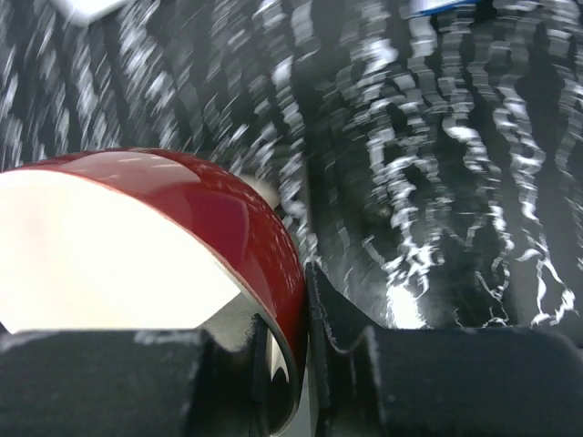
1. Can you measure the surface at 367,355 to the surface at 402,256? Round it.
Roughly 0.43 m.
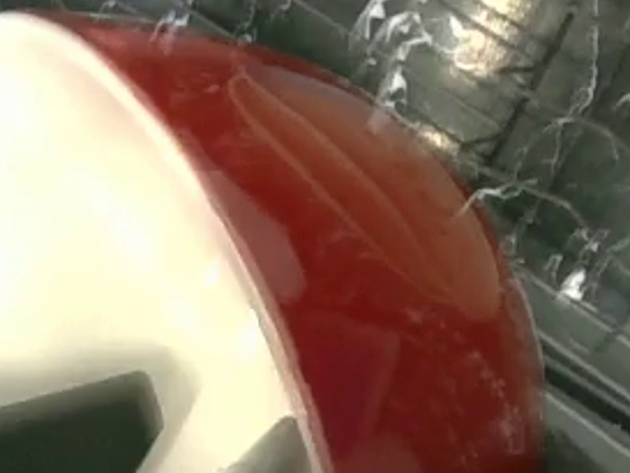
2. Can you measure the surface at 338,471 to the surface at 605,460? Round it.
Roughly 0.35 m.
